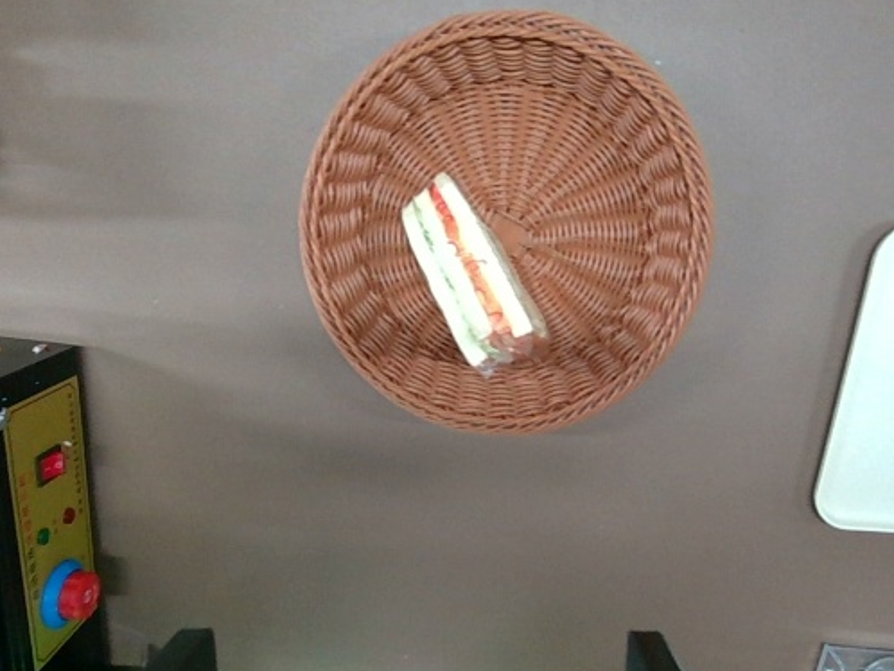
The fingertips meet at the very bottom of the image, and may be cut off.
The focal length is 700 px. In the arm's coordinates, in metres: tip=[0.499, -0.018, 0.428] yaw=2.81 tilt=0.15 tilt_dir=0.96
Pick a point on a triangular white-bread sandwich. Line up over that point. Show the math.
Triangular white-bread sandwich: pixel (492, 314)
Spot straight below the gripper: (475, 358)
Offset right in the image: about 0.011 m
Offset up in the image: about 0.026 m
Image right, in the arm's axes = (cos(yaw), sin(yaw)) = (cos(2.81), sin(2.81)) = (-0.946, 0.326)
Image up, in the arm's axes = (-sin(yaw), cos(yaw)) = (-0.326, -0.946)
Move = offset right * image right + offset up * image up = 0.011 * (-0.946, 0.326) + 0.026 * (-0.326, -0.946) = (-0.019, -0.021) m
New position = tip + move = (0.499, -0.018) + (-0.019, -0.021) = (0.480, -0.039) m
Distance to move = sqrt((-0.019)^2 + (-0.021)^2) = 0.028 m
Lined up to begin with (within 0.02 m)? 0.028 >= 0.02, so no
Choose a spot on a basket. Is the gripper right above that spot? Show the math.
Basket: pixel (568, 144)
Spot straight below the gripper: (475, 358)
Offset right in the image: about 0.066 m
Offset up in the image: about 0.136 m
Image right, in the arm's axes = (cos(yaw), sin(yaw)) = (cos(2.81), sin(2.81)) = (-0.946, 0.326)
Image up, in the arm's axes = (-sin(yaw), cos(yaw)) = (-0.326, -0.946)
Move = offset right * image right + offset up * image up = 0.066 * (-0.946, 0.326) + 0.136 * (-0.326, -0.946) = (-0.107, -0.107) m
New position = tip + move = (0.499, -0.018) + (-0.107, -0.107) = (0.392, -0.125) m
Distance to move = sqrt((-0.107)^2 + (-0.107)^2) = 0.151 m
Lined up (within 0.02 m)? 0.151 >= 0.02, so no
